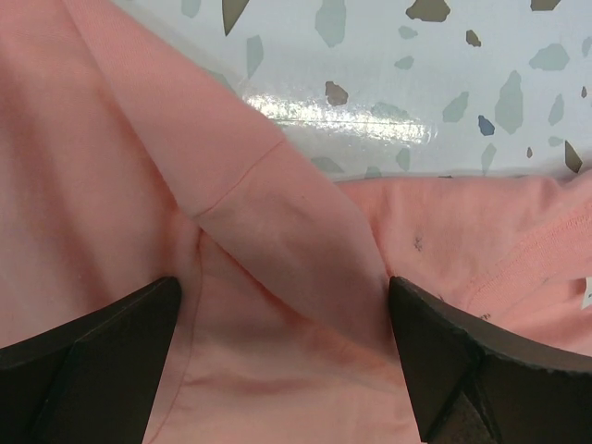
[request] Does the folded sleeve ridge seen at x=277, y=213 or the point at x=30, y=373 sit farther from the camera?
[reply] Between the folded sleeve ridge seen at x=277, y=213 and the point at x=30, y=373, the object deeper in the scene is the folded sleeve ridge seen at x=277, y=213.
[request] From the point at x=30, y=373, how far is the folded sleeve ridge seen at x=277, y=213?
[reply] The point at x=30, y=373 and the folded sleeve ridge seen at x=277, y=213 are 3.4 in apart.
[request] Camera-to-point at x=357, y=339 range?
[reply] The distance between the camera and the point at x=357, y=339 comes out to 6.1 in.
[request] does the point at x=232, y=231 exceed 10 in in distance from the camera
[reply] nope
[request] What is the distance between the camera and the point at x=442, y=318?
[reply] The depth of the point at x=442, y=318 is 3.8 in.
[request] Has the point at x=305, y=430 got more than 20 in of space between it and the camera?
[reply] nope
[request] Depth of the point at x=516, y=327 from the viewer?
[reply] The depth of the point at x=516, y=327 is 7.3 in.
